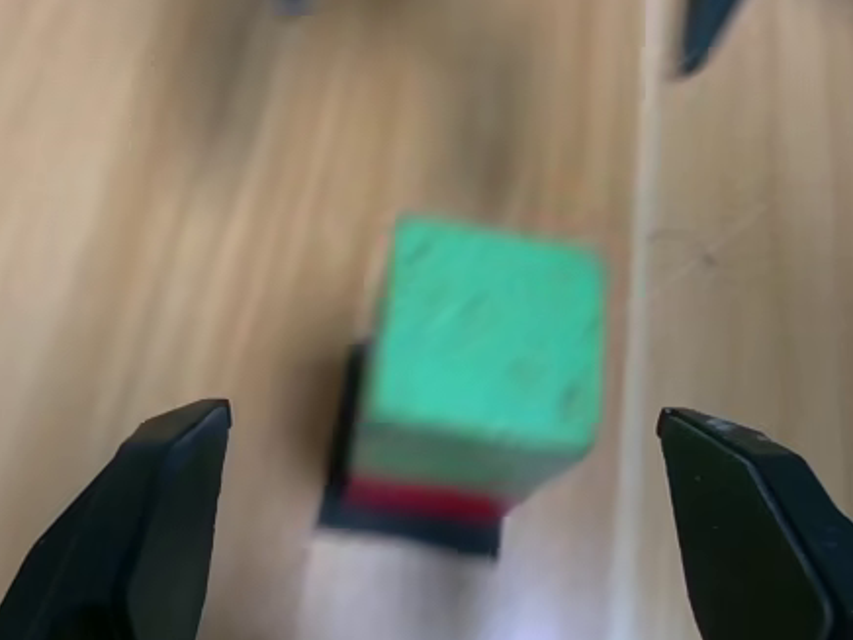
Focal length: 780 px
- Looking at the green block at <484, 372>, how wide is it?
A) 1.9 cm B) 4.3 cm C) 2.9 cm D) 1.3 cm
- B) 4.3 cm
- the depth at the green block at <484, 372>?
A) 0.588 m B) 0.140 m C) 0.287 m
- B) 0.140 m
